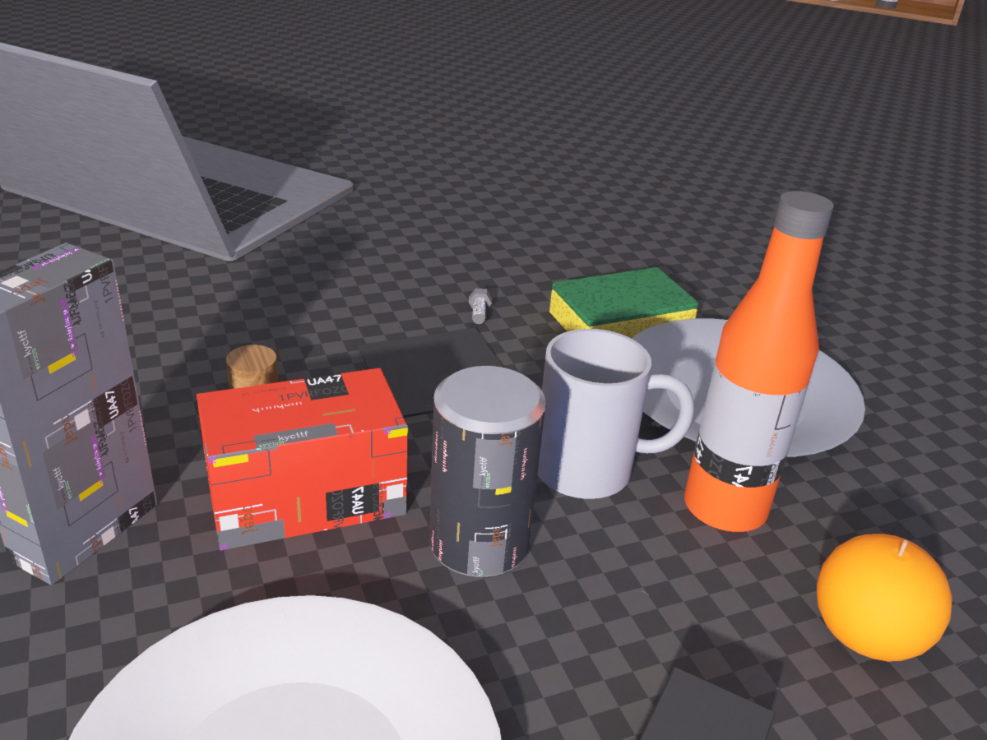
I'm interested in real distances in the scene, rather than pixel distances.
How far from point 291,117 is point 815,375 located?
0.82 metres

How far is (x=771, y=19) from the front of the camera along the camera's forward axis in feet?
6.51

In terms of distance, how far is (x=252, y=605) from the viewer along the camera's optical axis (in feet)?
1.74

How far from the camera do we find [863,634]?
52.7 centimetres

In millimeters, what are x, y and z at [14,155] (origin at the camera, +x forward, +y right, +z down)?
(954, -490, -219)

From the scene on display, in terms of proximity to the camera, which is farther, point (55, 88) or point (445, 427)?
point (55, 88)

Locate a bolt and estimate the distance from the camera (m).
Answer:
(479,304), 0.851 m

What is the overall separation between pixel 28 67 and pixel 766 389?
2.238 feet

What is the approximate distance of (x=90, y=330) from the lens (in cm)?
52.6

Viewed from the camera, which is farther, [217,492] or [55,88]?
[55,88]

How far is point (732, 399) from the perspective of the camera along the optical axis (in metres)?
0.59

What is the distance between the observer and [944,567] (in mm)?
625

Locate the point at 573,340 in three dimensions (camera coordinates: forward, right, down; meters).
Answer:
(0.664, 0.057, -0.021)

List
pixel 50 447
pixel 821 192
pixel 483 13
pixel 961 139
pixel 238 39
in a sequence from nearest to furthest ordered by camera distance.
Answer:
pixel 50 447, pixel 821 192, pixel 961 139, pixel 238 39, pixel 483 13

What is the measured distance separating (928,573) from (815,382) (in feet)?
0.92

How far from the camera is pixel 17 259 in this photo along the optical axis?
897 millimetres

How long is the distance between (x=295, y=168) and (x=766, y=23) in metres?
1.26

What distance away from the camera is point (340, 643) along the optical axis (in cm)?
52.4

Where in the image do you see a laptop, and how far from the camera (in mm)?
(141, 160), 849 mm
